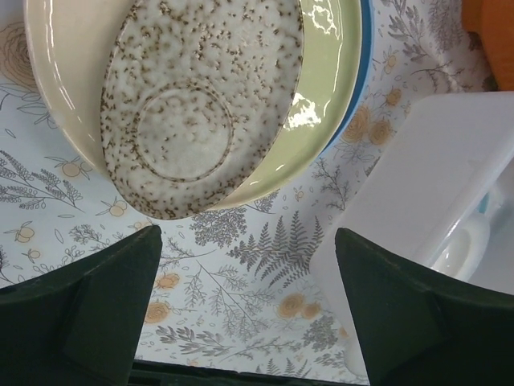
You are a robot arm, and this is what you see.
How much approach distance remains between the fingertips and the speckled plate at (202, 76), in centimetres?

10.2 cm

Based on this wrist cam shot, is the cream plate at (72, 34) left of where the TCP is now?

Yep

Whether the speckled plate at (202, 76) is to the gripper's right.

Nope

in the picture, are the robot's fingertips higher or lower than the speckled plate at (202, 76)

Lower

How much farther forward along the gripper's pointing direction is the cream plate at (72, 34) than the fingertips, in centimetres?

8.9 cm

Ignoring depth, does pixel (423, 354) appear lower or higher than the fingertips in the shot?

Lower

